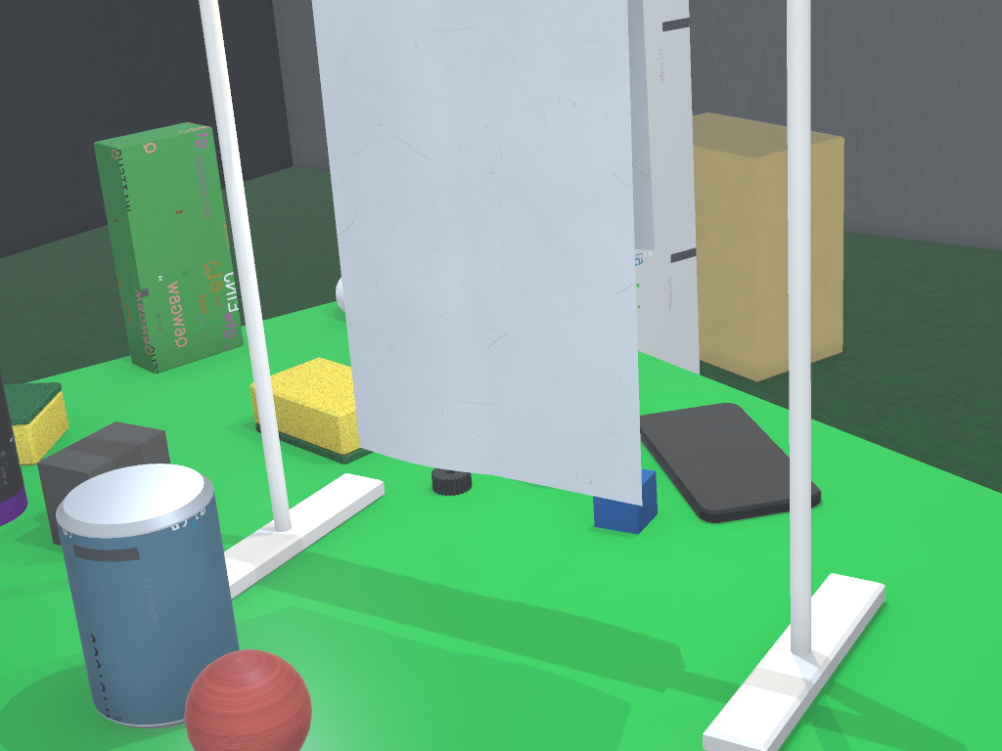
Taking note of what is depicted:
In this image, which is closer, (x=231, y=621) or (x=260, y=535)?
(x=231, y=621)

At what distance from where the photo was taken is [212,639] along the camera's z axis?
717mm

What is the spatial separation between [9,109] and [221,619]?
4234 mm

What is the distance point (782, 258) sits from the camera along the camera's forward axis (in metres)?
3.181

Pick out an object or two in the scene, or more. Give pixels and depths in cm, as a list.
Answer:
- gear (450, 482): 93.5 cm
- box (169, 244): 116.9 cm

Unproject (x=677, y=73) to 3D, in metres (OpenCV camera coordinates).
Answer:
(0.283, -0.483, 2.393)

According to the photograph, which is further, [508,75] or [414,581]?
[414,581]

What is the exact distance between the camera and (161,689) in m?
0.708

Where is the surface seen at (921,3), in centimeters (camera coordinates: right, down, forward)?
(109.6, -97.1, 389.9)

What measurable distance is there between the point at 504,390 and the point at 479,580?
139 millimetres

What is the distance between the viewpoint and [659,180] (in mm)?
2429

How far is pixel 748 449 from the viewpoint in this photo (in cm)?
94.9

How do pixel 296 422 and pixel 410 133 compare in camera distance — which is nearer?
pixel 410 133

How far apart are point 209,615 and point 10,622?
17.7 centimetres

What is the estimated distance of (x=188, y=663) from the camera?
0.709 m

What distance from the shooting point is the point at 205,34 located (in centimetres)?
77.8

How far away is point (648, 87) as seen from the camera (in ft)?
7.765

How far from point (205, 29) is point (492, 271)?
0.204 metres
